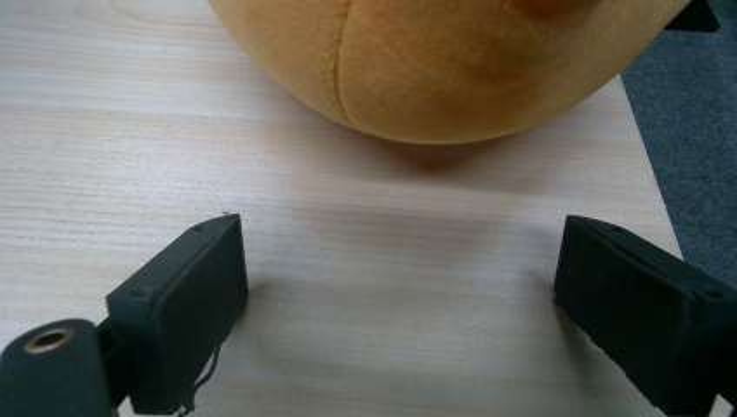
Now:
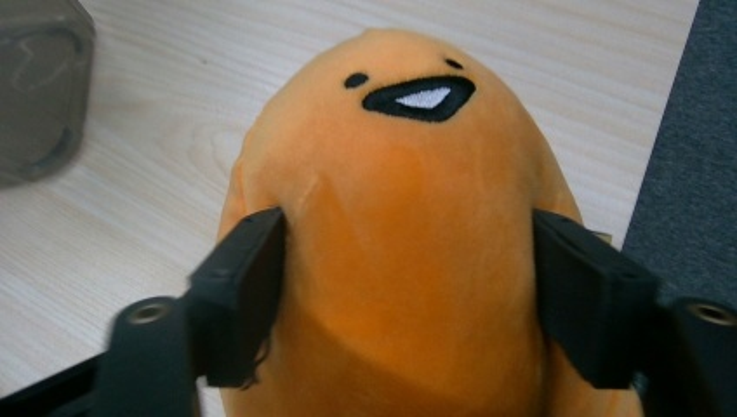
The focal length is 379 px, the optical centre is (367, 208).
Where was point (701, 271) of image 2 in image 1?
hidden
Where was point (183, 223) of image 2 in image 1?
[90, 72]
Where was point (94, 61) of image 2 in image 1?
out of view
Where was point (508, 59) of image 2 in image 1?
out of view
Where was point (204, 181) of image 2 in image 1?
[107, 30]
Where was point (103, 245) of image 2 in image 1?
out of view
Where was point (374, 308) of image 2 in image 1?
out of view
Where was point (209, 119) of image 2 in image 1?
out of view
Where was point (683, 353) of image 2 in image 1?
on the gripper
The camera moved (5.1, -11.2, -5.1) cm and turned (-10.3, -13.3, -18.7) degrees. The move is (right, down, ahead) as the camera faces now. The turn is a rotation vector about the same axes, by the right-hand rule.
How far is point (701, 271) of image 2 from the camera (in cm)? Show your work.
In image 1: hidden, so can't triangulate
Estimated depth: about 75.8 cm
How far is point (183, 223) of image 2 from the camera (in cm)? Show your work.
In image 1: (90, 72)
Lens distortion: small
Without the rotation = (90, 72) rotated by (10.3, 13.3, 18.7) degrees = (251, -57)
Parallax in y = -57 - 223 = -280 px
Pixels from centre = -57 - 208 = -265 px
Depth = (focal length * move down - pixels from centre * move ahead) / parallax = (379 * (-11.2) - (-265) * (-5.1)) / (-280) = (-4244.8 - 1351.5) / (-280) = -5596.3 / (-280) = 20.0 cm
